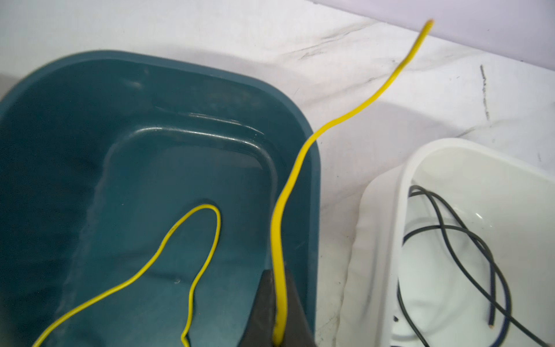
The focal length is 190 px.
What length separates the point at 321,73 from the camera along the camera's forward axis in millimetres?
203

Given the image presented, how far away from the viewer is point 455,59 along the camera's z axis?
0.24 meters

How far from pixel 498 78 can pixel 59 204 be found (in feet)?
1.46

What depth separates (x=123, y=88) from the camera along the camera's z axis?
0.12 metres

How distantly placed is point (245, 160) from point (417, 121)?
18.7cm

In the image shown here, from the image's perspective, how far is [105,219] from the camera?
13.8cm

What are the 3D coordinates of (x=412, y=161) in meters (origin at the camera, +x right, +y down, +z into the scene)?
(0.086, -0.004, 0.121)

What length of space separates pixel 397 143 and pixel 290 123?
5.37 inches

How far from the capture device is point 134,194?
148 mm

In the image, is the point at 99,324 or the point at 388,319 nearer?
the point at 388,319

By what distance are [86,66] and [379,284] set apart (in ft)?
0.64

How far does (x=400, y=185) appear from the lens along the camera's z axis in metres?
0.12

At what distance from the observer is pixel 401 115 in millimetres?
206

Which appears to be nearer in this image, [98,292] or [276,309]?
[276,309]

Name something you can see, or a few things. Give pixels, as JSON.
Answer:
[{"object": "black cables", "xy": [450, 228]}, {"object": "white bin", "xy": [381, 225]}, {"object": "yellow cable", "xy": [276, 228]}]

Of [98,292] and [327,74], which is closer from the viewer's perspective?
[98,292]

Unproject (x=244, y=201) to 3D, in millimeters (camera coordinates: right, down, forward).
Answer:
(-25, 26, 161)

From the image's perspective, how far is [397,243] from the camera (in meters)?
0.11
